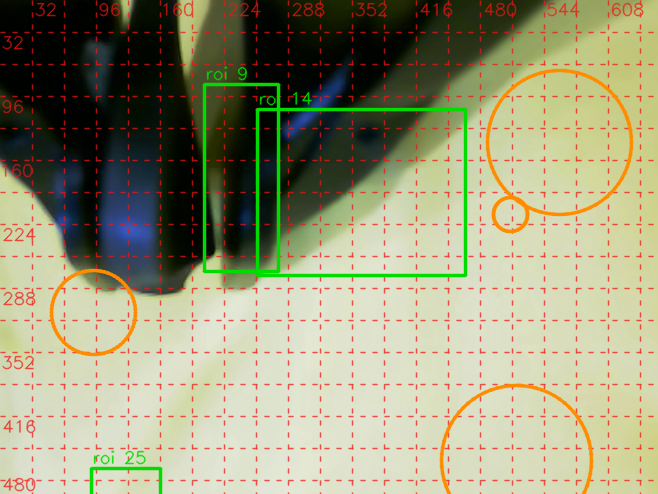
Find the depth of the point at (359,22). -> 8.0 centimeters
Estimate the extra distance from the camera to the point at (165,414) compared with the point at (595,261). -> 2.2 centimeters
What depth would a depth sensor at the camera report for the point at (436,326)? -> 11.7 centimeters
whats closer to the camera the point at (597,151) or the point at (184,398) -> The point at (597,151)
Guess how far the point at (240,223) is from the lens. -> 10.0 centimeters
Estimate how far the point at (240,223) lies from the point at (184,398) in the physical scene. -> 4.7 centimeters
